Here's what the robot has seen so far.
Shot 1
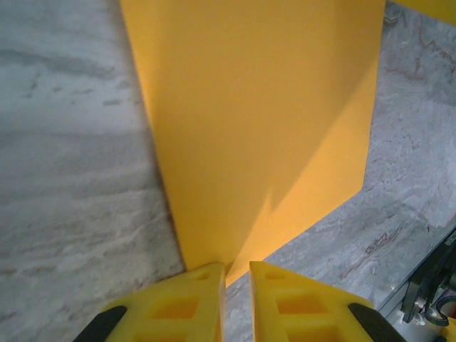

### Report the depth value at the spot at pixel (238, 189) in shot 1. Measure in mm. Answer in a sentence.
The camera sees the spot at pixel (238, 189) in shot 1 at a depth of 87 mm.

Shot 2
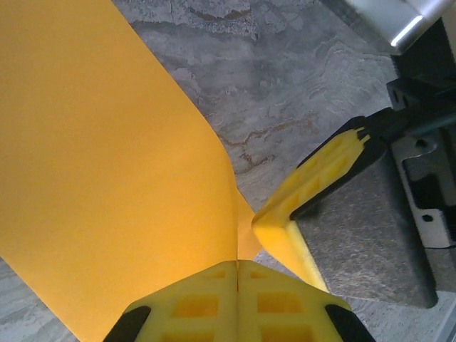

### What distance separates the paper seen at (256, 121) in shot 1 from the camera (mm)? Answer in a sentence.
In camera coordinates, the paper seen at (256, 121) in shot 1 has a depth of 83 mm.

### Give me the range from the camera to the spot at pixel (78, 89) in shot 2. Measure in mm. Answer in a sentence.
From where the picture was taken, the spot at pixel (78, 89) in shot 2 is about 128 mm away.

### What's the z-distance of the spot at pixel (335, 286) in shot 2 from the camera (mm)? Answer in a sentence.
The distance between the camera and the spot at pixel (335, 286) in shot 2 comes out to 103 mm.

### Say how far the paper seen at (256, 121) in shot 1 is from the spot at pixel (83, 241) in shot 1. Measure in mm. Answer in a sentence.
Going straight from the paper seen at (256, 121) in shot 1 to the spot at pixel (83, 241) in shot 1 covers 55 mm.

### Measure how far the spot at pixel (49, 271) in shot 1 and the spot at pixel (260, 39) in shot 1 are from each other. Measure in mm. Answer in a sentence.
The Euclidean distance from the spot at pixel (49, 271) in shot 1 to the spot at pixel (260, 39) in shot 1 measures 75 mm.

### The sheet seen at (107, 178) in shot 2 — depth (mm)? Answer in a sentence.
Relative to the camera, the sheet seen at (107, 178) in shot 2 sits at a depth of 130 mm.

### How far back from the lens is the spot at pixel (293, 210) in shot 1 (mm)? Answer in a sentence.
Along the camera's viewing axis, the spot at pixel (293, 210) in shot 1 is 110 mm out.

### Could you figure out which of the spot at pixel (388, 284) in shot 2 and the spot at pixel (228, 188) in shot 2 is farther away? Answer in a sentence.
For the spot at pixel (388, 284) in shot 2 versus the spot at pixel (228, 188) in shot 2, the deeper object is the spot at pixel (228, 188) in shot 2.

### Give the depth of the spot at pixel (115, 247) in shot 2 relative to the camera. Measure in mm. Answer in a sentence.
The spot at pixel (115, 247) in shot 2 appears at a camera distance of 128 mm.

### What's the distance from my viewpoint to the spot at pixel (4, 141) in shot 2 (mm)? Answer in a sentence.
From the lens, the spot at pixel (4, 141) in shot 2 is about 114 mm away.

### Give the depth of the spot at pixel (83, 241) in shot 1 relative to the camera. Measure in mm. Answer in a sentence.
The z-distance from the camera to the spot at pixel (83, 241) in shot 1 is 62 mm.

